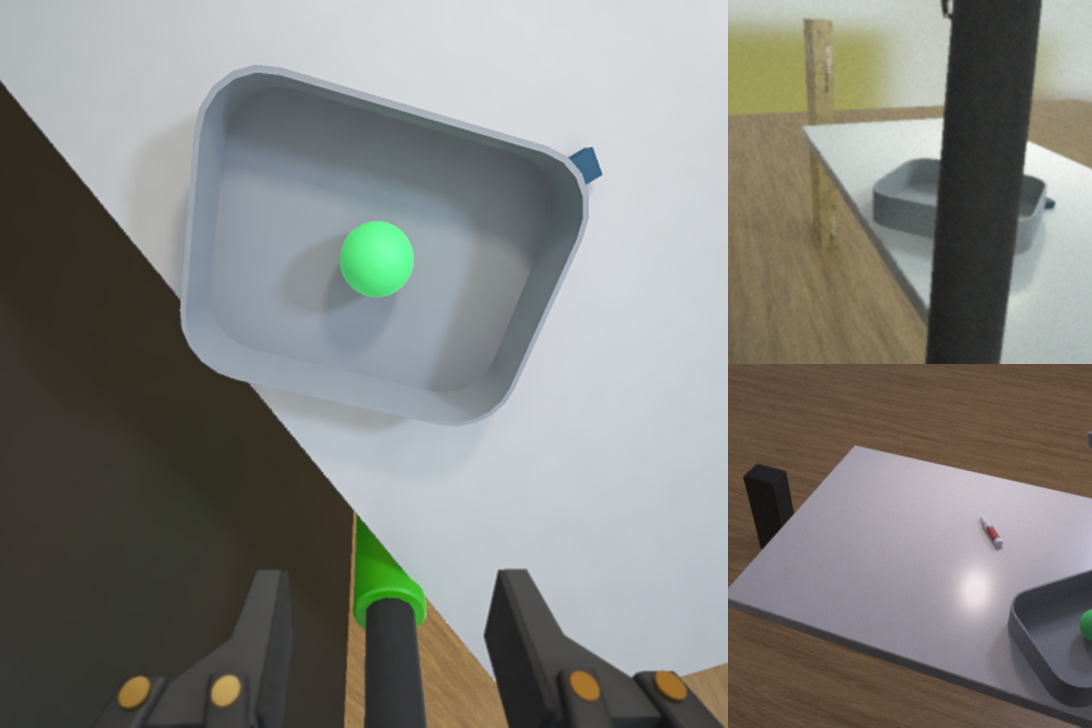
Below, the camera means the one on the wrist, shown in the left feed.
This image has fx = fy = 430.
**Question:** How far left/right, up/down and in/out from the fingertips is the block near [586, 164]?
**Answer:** Right by 6.5 inches / up by 3.7 inches / forward by 11.0 inches.

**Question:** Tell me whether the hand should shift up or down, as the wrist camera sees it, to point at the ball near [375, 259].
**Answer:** Up.

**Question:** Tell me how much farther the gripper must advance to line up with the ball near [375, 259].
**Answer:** 9.4 inches.

